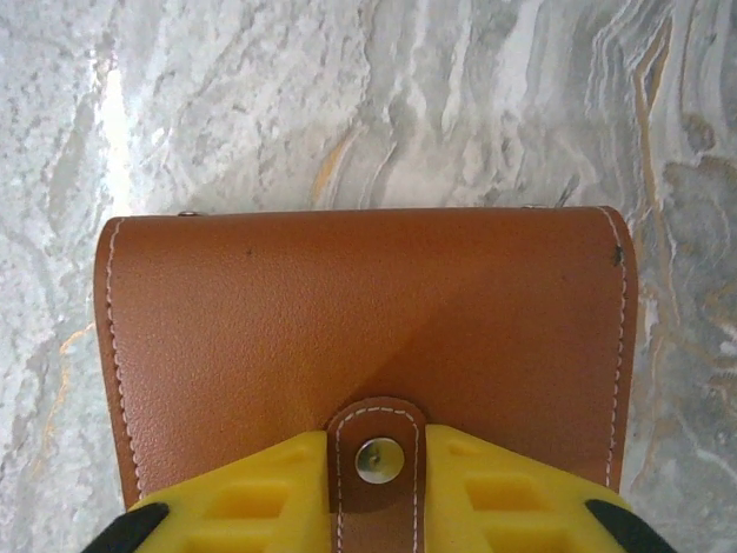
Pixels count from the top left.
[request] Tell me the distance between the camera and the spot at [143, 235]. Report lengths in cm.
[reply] 9 centimetres
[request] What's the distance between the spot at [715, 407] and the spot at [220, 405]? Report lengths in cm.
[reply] 12 centimetres
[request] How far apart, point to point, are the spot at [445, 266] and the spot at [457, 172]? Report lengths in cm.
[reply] 3 centimetres
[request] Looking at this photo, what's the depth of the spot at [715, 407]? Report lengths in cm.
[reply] 11 centimetres
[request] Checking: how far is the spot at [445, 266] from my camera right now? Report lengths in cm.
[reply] 9 centimetres
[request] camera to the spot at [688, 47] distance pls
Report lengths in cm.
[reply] 11 centimetres
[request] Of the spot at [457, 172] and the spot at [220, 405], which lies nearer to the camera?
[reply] the spot at [220, 405]
